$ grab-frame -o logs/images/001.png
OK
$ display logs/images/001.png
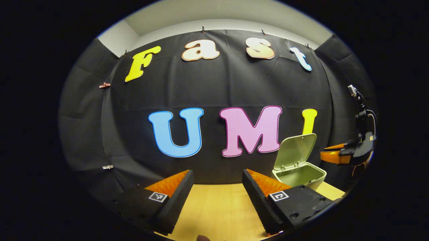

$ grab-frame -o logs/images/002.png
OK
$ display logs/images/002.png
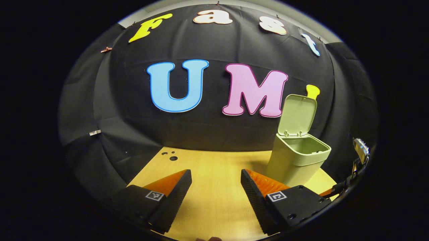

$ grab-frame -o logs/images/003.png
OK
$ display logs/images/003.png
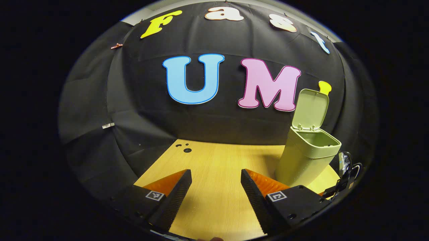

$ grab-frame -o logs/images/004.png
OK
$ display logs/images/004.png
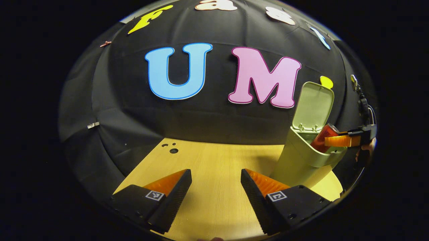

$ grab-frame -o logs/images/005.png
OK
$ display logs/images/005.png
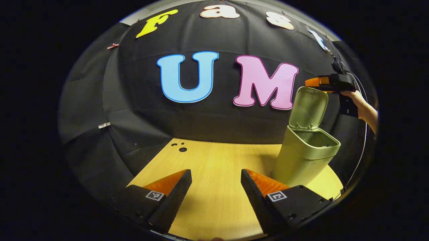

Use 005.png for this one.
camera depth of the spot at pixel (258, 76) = 46.1 centimetres
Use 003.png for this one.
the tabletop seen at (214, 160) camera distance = 55.8 centimetres
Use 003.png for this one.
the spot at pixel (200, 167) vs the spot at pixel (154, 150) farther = the spot at pixel (154, 150)
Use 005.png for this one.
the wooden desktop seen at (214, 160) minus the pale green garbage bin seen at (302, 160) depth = 32.1 centimetres
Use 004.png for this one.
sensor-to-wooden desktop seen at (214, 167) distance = 46.9 centimetres
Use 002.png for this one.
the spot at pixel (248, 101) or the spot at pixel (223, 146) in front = the spot at pixel (248, 101)
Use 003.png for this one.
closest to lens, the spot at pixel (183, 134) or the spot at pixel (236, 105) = the spot at pixel (236, 105)
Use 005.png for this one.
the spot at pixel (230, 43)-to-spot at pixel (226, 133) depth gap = 25.8 centimetres
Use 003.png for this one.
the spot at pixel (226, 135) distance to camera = 65.7 centimetres
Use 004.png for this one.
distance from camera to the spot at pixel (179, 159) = 51.3 centimetres
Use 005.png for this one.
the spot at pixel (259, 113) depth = 56.0 centimetres
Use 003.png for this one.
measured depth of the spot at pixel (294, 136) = 31.7 centimetres
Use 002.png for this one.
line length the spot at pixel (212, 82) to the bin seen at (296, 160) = 49.6 centimetres
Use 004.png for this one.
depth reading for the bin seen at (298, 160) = 22.2 centimetres
